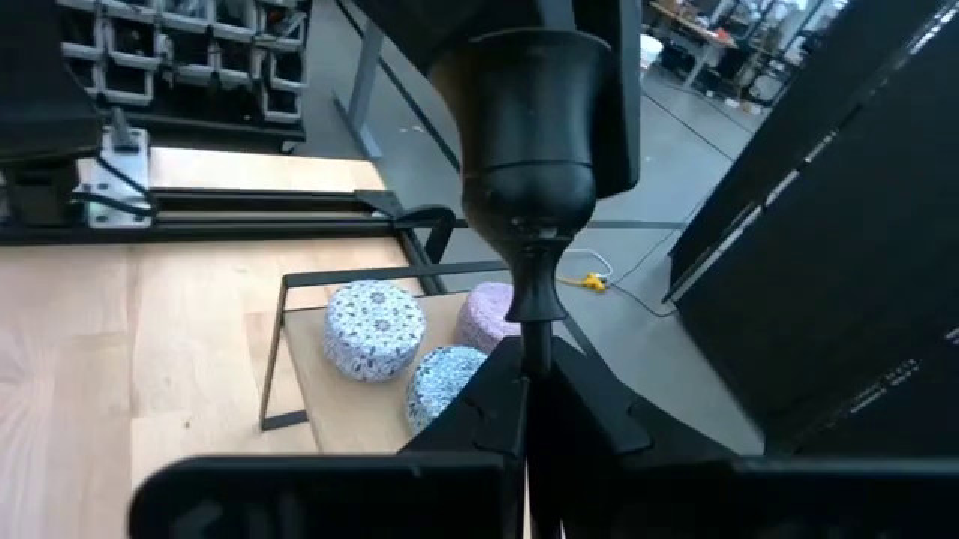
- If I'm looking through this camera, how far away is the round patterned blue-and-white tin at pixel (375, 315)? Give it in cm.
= 29.8
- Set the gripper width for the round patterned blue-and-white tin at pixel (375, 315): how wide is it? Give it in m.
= 0.059
